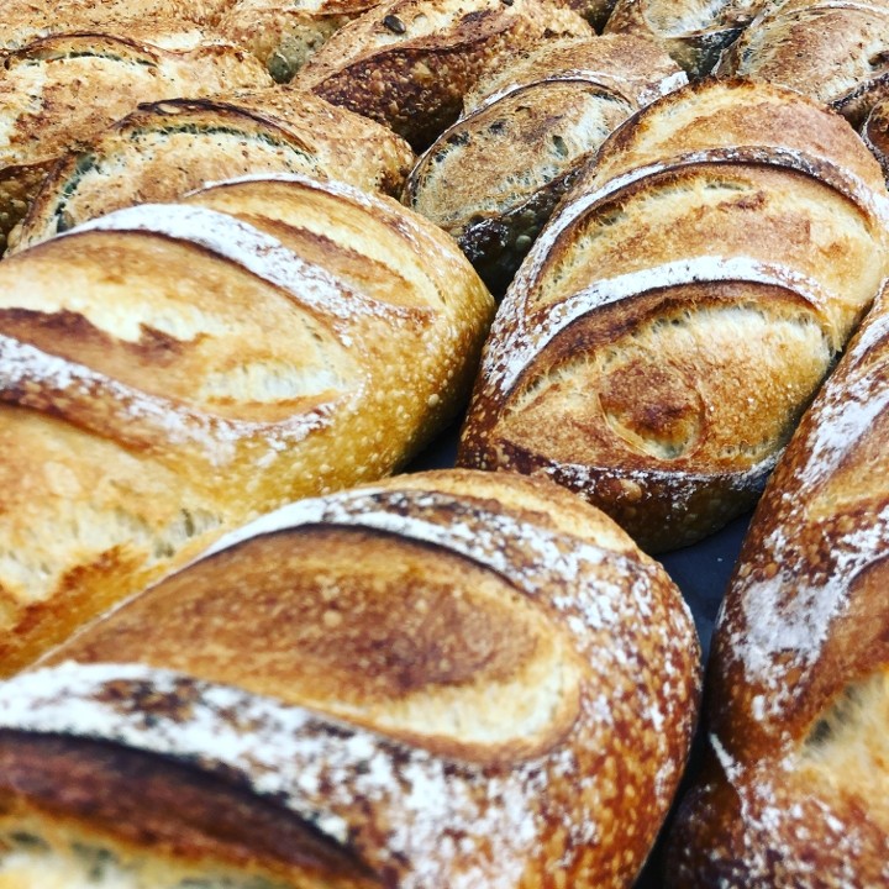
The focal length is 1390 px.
> Quick one: depth of point (280, 552) (cm)? Reply in plain English.
It's about 58.3cm away.
> How far is the crusty bread located at (211, 153) from me, looking through this camera (cm)? Reply in plain English.
About 80.5cm.
> How much distance lies between the crusty bread located at (211, 153) and point (46, 458), point to point (cm)? Reply in plain English.
I get 25.0cm.
